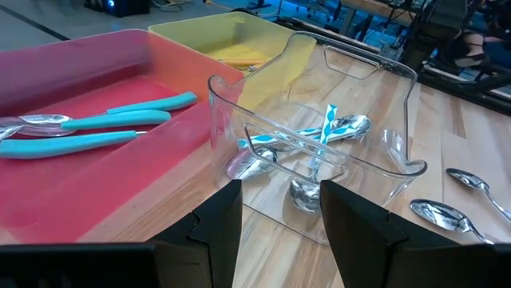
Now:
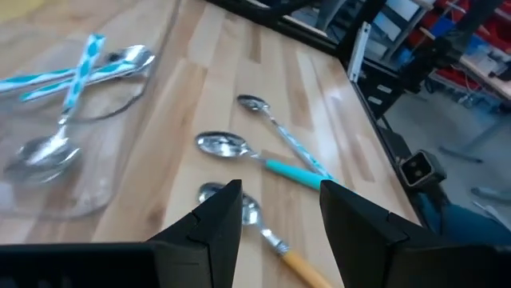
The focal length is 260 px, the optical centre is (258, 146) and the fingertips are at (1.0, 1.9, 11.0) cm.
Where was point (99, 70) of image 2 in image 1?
[333, 131]
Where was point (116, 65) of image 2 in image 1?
[344, 128]
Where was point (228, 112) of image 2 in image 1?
[440, 183]
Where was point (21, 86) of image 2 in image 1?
[291, 137]
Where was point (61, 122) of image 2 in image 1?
[316, 166]
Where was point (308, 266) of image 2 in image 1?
out of view
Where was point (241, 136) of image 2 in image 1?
[459, 210]
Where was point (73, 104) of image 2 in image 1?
[323, 154]
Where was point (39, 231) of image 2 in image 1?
[305, 248]
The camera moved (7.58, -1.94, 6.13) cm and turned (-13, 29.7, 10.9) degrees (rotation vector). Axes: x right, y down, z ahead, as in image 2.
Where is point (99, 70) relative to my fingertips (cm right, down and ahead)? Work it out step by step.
In image 1: (333, 131)
Lens distortion: small
Corrected for the turn = (333, 131) rotated by (13, -29.7, -10.9) degrees = (185, 68)
Shift in x = 185 - 99 = 86 px
Pixels from centre = 185 - 258 = -73 px
Depth = (focal length * move right - pixels from centre * move ahead) / shift = (260 * 7.58 - (-73) * 6.13) / 86 = (1970.8 - (-447.49)) / 86 = 2418.29 / 86 = 28.1 cm
Right of the camera: about -17.4 cm
Down from the camera: about -8.4 cm
Offset = (right, down, depth) - fingertips = (-17.4, -8.4, 28.1) - (1.0, 1.9, 11.0) = (-18.4, -10.3, 17.1) cm
Between the fingers? no
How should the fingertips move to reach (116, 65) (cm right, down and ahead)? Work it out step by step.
In image 1: (344, 128)
Lens distortion: small
Corrected for the turn = (344, 128) rotated by (13, -29.7, -10.9) degrees = (196, 64)
Shift in x = 196 - 116 = 80 px
Pixels from centre = 196 - 258 = -62 px
Depth = (focal length * move right - pixels from centre * move ahead) / shift = (260 * 7.58 - (-62) * 6.13) / 80 = (1970.8 - (-380.06)) / 80 = 2350.86 / 80 = 29.4 cm
Right of the camera: about -16.2 cm
Down from the camera: about -9.3 cm
Offset = (right, down, depth) - fingertips = (-16.2, -9.3, 29.4) - (1.0, 1.9, 11.0) = (-17.2, -11.2, 18.4) cm
Between the fingers? no
